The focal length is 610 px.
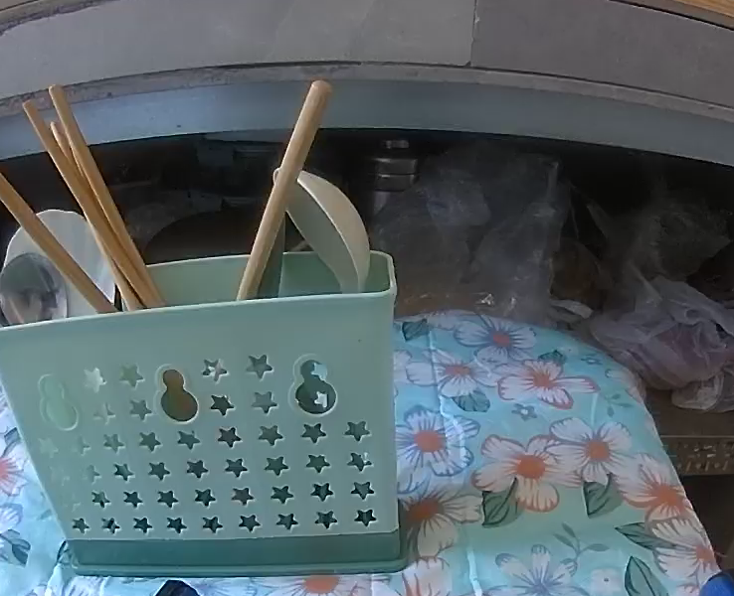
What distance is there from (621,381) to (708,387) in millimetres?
248

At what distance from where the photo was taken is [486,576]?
0.270 metres

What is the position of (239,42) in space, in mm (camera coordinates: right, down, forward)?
(-83, -163, 358)

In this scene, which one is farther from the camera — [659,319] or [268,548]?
[659,319]

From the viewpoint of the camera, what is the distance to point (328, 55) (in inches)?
14.15

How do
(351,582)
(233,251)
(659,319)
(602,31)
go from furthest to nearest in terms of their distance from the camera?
(233,251) > (659,319) > (602,31) > (351,582)

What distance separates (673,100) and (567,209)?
0.906 ft

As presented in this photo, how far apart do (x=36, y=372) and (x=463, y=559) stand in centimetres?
22.1

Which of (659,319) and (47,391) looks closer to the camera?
(47,391)

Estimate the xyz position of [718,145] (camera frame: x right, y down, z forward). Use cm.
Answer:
(25.8, -12.8, 40.1)

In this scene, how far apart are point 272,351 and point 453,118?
250 mm

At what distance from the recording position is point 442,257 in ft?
2.064

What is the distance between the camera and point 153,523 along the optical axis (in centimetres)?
27.1

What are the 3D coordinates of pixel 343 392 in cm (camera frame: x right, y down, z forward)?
(-1.0, 3.8, 24.5)

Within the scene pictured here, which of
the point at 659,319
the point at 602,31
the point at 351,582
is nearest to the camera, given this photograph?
the point at 351,582

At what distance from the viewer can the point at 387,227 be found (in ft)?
2.070

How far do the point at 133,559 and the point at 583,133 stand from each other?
39.6 centimetres

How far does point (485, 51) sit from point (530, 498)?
0.268m

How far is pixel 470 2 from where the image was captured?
0.341 meters

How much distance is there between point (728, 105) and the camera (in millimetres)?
351

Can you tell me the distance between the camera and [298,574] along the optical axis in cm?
26.9

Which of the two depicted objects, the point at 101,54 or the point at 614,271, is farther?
the point at 614,271

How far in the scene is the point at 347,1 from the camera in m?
0.345
